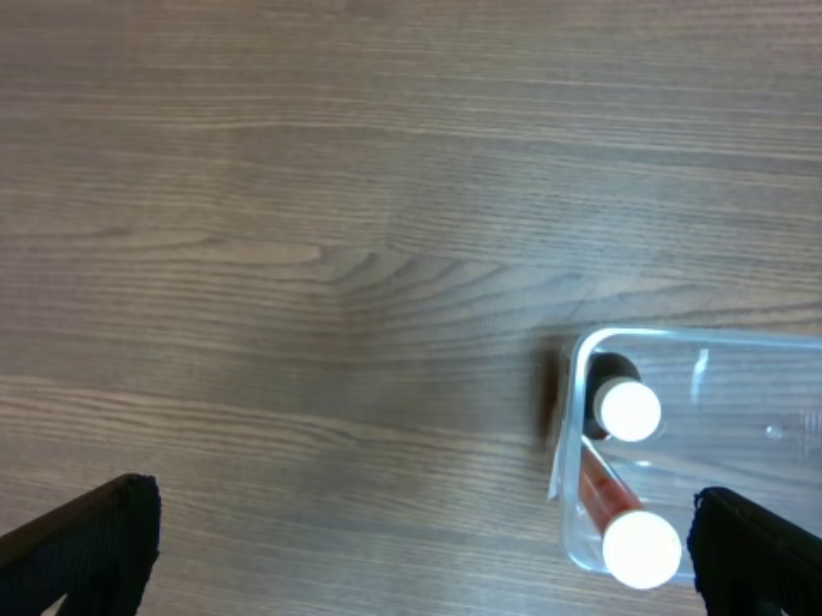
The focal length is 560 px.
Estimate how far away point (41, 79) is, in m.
0.419
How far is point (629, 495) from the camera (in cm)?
28.6
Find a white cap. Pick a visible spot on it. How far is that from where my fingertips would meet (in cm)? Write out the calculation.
Where the fingertips would meet: pixel (418, 507), depth ≈ 9.5 cm
White cap: pixel (624, 402), depth ≈ 27.7 cm
Forward = object depth - fingertip depth = 27.7 - 9.5 = 18.2 cm
Right of the fingertips ≈ 10.0 cm
Down from the fingertips ≈ 1.2 cm
Straight-line distance = sqrt(forward^2 + right^2 + down^2) = sqrt(18.2^2 + 10.0^2 + 1.2^2) = 20.8 cm
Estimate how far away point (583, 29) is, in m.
0.397
